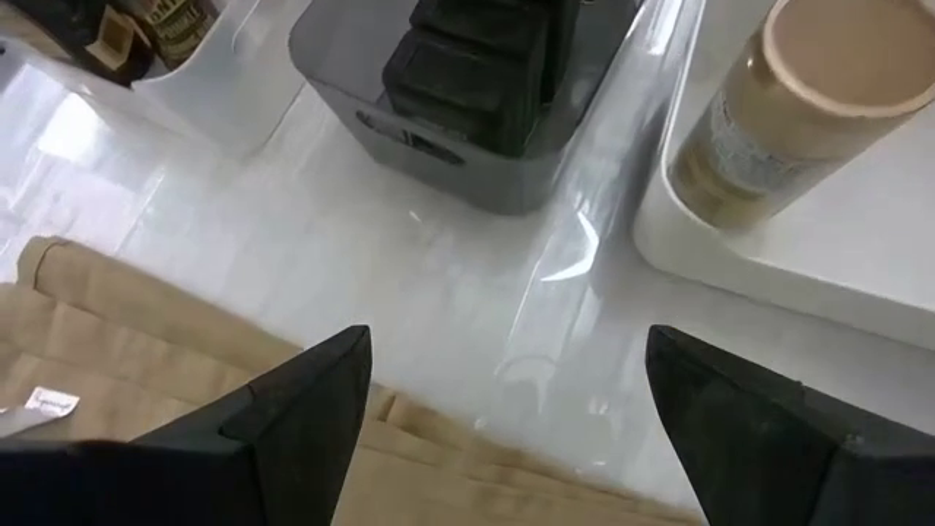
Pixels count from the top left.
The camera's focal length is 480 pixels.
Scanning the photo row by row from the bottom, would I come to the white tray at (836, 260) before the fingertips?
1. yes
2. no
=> 2. no
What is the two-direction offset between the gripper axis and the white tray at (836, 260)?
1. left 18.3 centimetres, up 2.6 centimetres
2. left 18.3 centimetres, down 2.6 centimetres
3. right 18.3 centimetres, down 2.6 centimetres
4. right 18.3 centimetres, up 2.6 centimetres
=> 3. right 18.3 centimetres, down 2.6 centimetres
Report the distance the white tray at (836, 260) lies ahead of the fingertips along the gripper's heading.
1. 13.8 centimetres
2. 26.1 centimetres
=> 1. 13.8 centimetres
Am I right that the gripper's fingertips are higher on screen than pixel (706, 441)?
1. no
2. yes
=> 2. yes
